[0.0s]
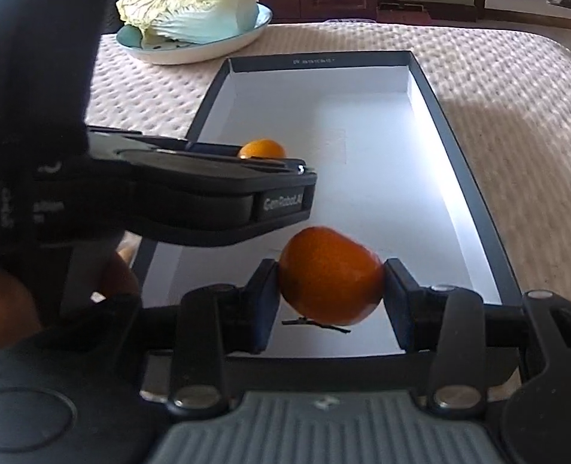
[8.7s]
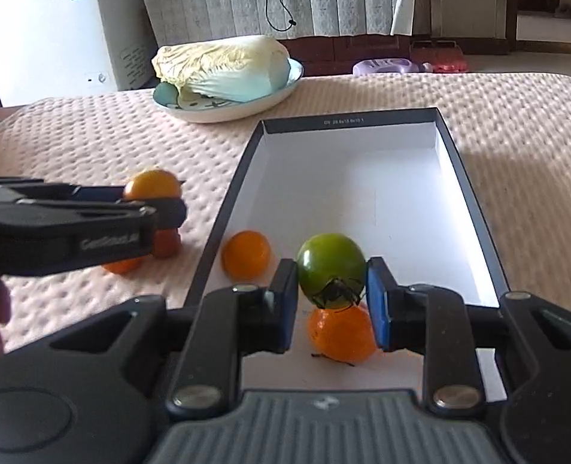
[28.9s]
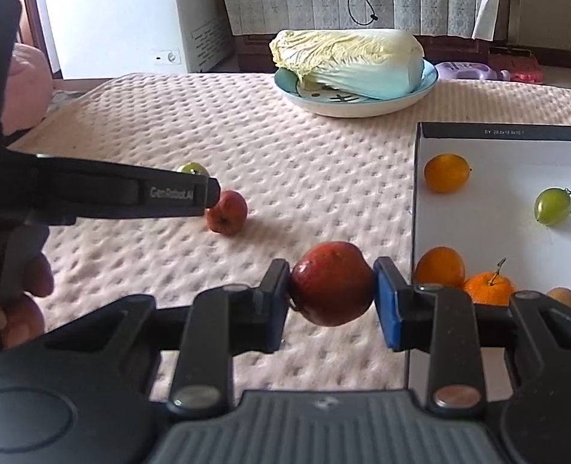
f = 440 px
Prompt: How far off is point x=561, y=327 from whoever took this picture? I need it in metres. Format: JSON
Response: {"value_m": 0.075}

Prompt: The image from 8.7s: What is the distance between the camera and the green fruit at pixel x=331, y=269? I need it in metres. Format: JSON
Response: {"value_m": 0.142}

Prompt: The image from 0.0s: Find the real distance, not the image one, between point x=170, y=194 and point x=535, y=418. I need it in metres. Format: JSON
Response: {"value_m": 0.097}

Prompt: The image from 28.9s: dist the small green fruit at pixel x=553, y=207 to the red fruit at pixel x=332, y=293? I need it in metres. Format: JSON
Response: {"value_m": 0.245}

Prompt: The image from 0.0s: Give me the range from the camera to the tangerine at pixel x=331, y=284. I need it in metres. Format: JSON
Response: {"value_m": 0.121}

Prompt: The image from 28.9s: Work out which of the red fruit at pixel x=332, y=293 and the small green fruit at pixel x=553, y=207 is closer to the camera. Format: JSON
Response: {"value": "red fruit"}

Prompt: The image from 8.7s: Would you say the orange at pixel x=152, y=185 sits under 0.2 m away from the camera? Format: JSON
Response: {"value": false}

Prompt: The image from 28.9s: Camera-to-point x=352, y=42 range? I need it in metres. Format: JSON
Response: {"value_m": 0.476}

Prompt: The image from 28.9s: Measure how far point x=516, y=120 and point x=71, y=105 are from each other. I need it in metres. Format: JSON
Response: {"value_m": 0.623}

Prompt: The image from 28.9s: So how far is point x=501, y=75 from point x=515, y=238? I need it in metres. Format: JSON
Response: {"value_m": 1.585}

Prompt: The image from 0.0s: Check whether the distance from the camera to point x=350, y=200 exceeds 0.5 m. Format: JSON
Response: {"value": false}

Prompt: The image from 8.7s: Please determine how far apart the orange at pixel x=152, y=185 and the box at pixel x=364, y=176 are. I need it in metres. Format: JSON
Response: {"value_m": 0.195}

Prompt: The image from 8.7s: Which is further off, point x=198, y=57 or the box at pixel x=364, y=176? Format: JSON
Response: {"value": "point x=198, y=57"}

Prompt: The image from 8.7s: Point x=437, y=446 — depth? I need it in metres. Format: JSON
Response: {"value_m": 0.049}

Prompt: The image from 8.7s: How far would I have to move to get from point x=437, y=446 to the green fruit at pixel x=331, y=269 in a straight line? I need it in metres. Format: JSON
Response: {"value_m": 0.094}

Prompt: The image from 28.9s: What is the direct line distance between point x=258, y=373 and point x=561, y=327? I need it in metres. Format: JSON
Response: {"value_m": 0.195}

